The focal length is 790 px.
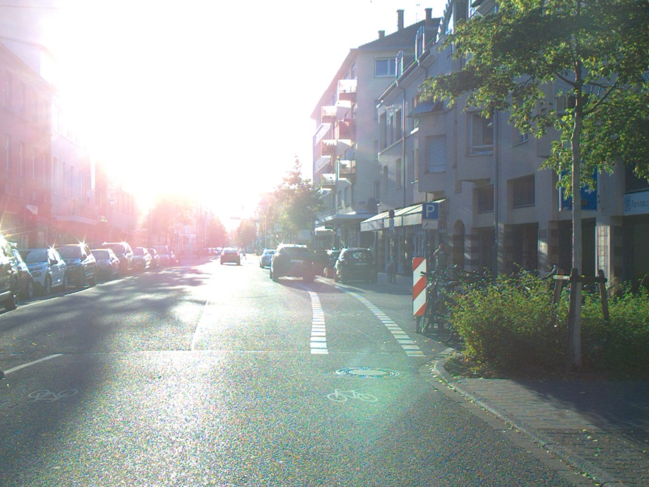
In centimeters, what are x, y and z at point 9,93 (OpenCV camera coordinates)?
(-1471, -668, 3597)

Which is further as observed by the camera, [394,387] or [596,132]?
[596,132]

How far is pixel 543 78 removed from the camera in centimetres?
950

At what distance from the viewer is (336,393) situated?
27.3ft

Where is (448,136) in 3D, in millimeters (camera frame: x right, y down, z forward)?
(5592, -4646, 36078)

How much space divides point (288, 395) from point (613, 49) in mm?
5208

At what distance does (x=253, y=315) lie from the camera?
17.0 m

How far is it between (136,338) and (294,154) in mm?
51892

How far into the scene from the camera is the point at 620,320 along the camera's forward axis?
10.3 metres

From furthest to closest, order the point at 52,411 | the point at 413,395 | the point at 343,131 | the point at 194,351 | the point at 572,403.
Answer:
the point at 343,131
the point at 194,351
the point at 413,395
the point at 572,403
the point at 52,411

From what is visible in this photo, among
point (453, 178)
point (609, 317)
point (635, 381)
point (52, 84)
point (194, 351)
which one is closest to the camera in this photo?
point (635, 381)

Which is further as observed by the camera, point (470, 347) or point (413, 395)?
point (470, 347)

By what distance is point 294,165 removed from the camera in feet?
208

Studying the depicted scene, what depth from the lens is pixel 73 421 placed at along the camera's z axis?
681cm

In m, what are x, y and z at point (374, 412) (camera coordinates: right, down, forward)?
(0.46, 1.50, 7.36)

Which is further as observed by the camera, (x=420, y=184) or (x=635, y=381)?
(x=420, y=184)

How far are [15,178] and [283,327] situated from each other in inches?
1033

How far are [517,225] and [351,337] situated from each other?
1683cm

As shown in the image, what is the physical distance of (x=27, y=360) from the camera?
34.5ft

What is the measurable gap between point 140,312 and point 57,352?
261 inches

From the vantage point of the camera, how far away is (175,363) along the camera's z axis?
1023 centimetres

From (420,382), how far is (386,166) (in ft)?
137

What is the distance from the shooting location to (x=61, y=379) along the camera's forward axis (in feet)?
29.6
